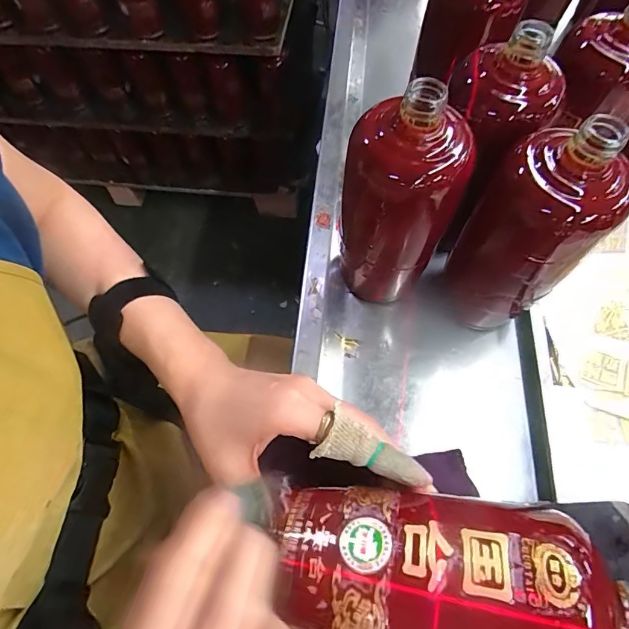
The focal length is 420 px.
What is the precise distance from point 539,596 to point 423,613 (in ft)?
0.165

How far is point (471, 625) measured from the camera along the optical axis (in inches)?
7.12

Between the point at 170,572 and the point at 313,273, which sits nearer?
the point at 170,572

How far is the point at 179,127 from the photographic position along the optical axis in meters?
1.067

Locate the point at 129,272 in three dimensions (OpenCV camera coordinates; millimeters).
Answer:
(-147, -33, 332)

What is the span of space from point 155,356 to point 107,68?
999 millimetres

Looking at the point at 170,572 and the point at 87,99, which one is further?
the point at 87,99

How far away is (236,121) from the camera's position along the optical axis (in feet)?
3.334

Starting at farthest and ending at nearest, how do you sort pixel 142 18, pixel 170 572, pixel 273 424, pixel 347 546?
1. pixel 142 18
2. pixel 273 424
3. pixel 347 546
4. pixel 170 572

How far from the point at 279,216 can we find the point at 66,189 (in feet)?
3.052

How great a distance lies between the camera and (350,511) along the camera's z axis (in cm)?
22.3

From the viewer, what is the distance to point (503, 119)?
29.6 cm

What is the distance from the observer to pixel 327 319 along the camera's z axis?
38.4 cm

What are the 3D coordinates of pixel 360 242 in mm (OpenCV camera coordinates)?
(39, -60, 347)

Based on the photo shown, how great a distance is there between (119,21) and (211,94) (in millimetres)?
221

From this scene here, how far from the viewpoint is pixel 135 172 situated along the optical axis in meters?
1.251

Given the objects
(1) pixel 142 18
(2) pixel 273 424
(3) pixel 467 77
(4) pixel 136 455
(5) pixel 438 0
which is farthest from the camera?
(1) pixel 142 18

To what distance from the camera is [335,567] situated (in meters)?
0.203

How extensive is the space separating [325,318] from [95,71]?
993mm

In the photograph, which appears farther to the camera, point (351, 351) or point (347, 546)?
point (351, 351)

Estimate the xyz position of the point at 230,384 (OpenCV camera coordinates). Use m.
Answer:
(-0.055, 0.046, 0.272)

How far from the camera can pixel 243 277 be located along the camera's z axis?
48.42 inches

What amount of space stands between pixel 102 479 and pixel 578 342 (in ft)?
1.437
